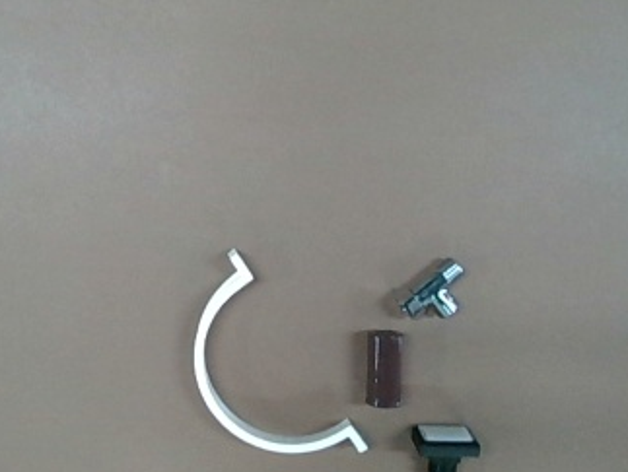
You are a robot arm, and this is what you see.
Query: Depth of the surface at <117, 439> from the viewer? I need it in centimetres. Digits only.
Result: 63.4
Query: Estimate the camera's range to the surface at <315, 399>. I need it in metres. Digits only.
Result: 0.649
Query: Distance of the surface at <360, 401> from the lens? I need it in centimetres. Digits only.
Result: 65.3
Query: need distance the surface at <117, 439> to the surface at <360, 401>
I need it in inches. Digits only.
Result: 8.3
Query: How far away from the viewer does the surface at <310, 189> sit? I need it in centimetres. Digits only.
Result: 63.9
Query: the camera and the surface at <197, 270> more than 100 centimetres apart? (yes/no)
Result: No.
